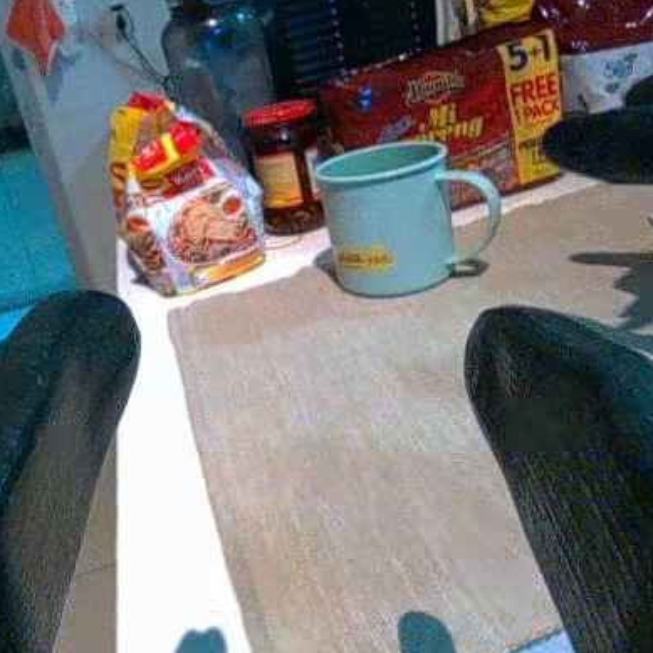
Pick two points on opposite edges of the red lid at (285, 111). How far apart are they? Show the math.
Real size ≈ 6.0 cm
Opposite edges: (243, 120), (314, 106)
Apparent size = √((314 - 243)² + (120 - 106)²) = 72 px
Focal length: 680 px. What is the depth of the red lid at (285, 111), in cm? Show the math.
Depth = focal length × real size / apparent size = 680 × 6.0 / 72 = 56.7 cm
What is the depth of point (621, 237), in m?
0.422
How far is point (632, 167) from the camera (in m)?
0.249
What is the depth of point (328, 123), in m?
0.556
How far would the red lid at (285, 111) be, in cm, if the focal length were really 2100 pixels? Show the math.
Depth = focal length × real size / apparent size = 2100 × 6.0 / 72 = 175.0 cm
